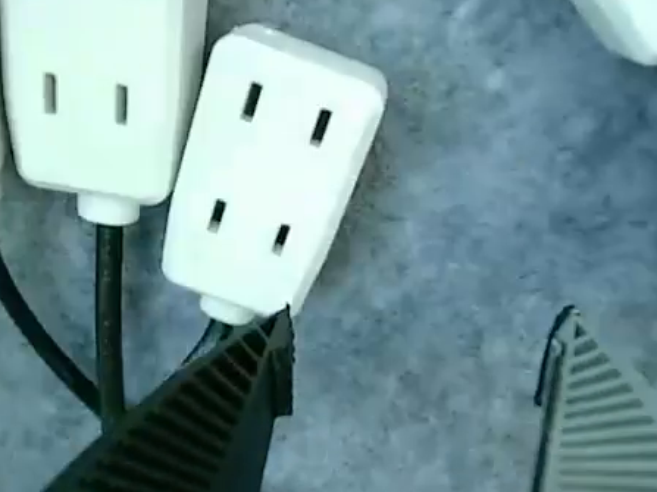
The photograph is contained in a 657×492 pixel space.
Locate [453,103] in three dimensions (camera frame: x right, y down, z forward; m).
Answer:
(0.024, -0.028, 0.128)

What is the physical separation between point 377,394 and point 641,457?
7.4 cm

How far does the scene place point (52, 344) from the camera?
0.152 metres

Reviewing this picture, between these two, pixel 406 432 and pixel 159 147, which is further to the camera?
pixel 406 432

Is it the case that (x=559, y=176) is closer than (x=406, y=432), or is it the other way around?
(x=559, y=176)

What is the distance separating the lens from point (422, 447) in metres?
0.161

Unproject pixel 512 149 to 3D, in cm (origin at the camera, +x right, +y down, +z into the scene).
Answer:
(3.6, -1.9, 13.1)

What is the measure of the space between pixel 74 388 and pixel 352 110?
0.311 ft

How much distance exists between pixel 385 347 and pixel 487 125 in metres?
0.054

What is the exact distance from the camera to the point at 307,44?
0.394 feet

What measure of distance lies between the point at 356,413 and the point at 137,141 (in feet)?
0.267

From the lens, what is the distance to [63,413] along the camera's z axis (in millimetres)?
163

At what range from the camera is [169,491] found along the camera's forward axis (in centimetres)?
8.7

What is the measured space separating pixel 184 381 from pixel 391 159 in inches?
2.35

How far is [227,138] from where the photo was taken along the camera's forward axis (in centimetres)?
11.8

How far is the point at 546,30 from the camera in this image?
122mm

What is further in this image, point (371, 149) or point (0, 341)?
point (0, 341)

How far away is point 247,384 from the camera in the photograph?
10.8cm

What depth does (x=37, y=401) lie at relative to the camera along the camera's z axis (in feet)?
0.531

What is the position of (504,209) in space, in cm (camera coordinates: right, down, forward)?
(3.6, -0.8, 13.6)

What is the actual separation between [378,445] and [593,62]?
98mm

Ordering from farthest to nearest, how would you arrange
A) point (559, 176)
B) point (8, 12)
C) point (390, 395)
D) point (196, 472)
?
point (390, 395) → point (559, 176) → point (8, 12) → point (196, 472)

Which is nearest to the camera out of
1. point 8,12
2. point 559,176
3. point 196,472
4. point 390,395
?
point 196,472
